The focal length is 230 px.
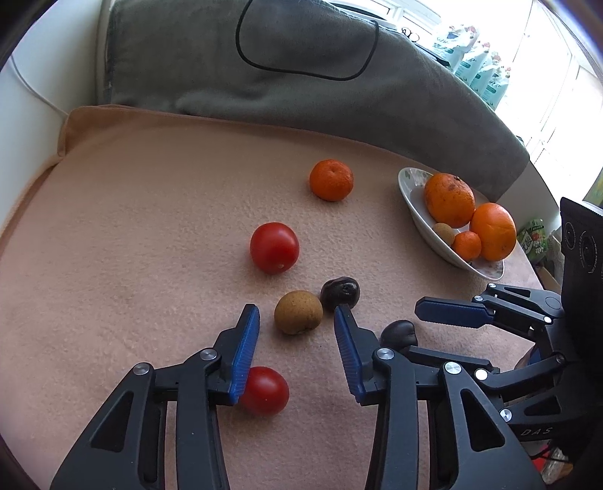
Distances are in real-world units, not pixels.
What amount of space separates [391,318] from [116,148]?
1.023 ft

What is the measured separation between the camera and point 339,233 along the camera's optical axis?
189 mm

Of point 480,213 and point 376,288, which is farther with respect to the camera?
point 480,213

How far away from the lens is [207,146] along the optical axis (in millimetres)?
217

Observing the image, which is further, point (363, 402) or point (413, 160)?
point (413, 160)

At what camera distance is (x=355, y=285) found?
136 millimetres

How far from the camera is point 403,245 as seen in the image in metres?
0.206

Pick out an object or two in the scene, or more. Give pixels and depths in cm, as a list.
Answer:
- small brown fruit (298, 312): 11.6 cm
- red tomato (274, 247): 13.6 cm
- grey cushion (302, 94): 22.9 cm
- mandarin (331, 180): 19.5 cm
- smaller tomato (264, 390): 8.4 cm

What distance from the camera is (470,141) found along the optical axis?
0.297m

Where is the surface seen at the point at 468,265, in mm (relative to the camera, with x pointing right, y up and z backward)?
(152, -14, -165)

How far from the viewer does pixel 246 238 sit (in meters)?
0.159

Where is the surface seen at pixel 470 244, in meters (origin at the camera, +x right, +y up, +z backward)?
(0.180, 0.006, -0.192)

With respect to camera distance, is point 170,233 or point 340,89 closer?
point 170,233

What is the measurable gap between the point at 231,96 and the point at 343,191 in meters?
0.181

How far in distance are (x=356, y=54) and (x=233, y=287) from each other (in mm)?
284

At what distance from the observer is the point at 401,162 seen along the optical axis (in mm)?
316

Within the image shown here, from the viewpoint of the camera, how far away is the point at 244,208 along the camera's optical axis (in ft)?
0.578

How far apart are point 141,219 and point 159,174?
0.057m
